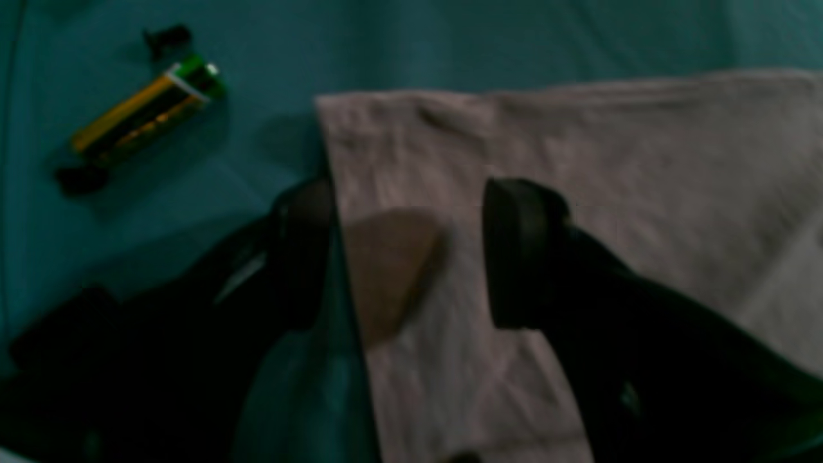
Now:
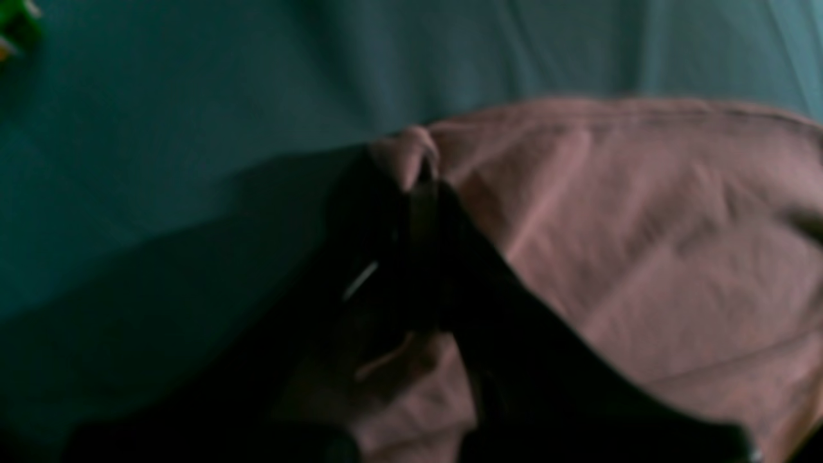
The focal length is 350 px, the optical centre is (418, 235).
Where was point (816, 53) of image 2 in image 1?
out of view
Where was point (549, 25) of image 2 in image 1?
[623, 32]
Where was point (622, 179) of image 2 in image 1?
[733, 169]
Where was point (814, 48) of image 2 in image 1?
out of view
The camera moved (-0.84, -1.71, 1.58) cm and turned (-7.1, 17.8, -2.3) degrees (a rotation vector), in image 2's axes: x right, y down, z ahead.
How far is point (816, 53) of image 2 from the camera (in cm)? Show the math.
Same point in image 1: out of view, so can't triangulate
Depth by eye ≈ 20.2 cm
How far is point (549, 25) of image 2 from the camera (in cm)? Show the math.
Same point in image 1: (623, 32)
Lens distortion: small
Without the rotation = (623, 32) rotated by (7.1, -17.8, 2.3) degrees = (514, 6)
Shift in x = 514 - 549 = -35 px
Pixels from centre = 514 - 418 = 96 px
Depth = (focal length · move right - pixels from centre · move ahead) / shift = (350 · (-0.84) - 96 · 1.58) / (-35) = (-294 - 151.68) / (-35) = -445.68 / (-35) = 12.7 cm
